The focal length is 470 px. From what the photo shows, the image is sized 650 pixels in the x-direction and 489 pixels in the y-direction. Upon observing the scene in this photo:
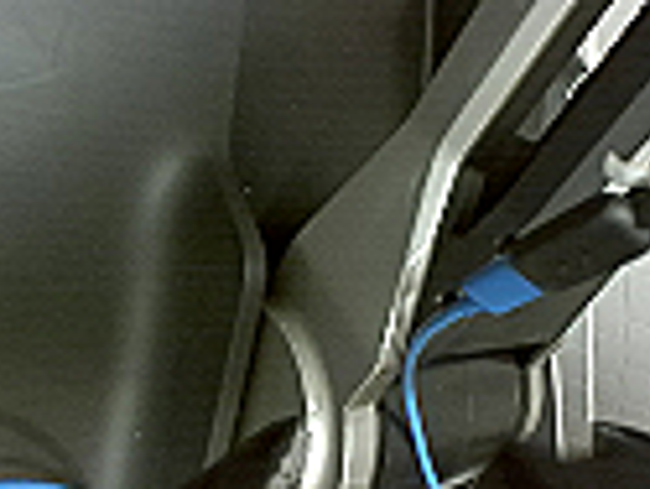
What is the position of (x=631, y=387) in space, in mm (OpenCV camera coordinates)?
(827, 386, 1192)

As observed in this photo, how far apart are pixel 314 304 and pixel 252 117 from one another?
13.6 cm

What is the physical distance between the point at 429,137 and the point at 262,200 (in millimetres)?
145

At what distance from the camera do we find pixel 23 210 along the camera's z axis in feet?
0.609

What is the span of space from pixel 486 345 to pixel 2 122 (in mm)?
235

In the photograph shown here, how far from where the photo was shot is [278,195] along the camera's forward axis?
0.296 m

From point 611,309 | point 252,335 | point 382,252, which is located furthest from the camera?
point 611,309

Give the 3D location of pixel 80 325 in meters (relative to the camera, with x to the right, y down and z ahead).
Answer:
(-0.102, 0.034, 0.201)

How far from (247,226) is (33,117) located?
0.294ft

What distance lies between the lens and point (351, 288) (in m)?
0.185

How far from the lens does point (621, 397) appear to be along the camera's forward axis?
1.237 metres

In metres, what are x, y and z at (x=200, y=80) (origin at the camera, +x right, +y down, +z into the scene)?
(-0.058, -0.077, 0.224)

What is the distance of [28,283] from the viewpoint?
0.189m

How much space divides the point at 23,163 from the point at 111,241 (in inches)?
1.70

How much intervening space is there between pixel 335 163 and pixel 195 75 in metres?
0.123

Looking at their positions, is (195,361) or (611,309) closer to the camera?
(195,361)

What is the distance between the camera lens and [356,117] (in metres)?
0.332

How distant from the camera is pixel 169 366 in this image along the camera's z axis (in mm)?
217

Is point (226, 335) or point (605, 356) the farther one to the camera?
point (605, 356)

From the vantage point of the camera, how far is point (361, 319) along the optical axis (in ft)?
0.593

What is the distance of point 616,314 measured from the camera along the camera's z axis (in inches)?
44.22

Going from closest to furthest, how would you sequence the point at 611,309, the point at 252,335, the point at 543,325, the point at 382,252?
the point at 382,252
the point at 252,335
the point at 543,325
the point at 611,309

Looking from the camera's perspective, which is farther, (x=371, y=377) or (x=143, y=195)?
(x=143, y=195)
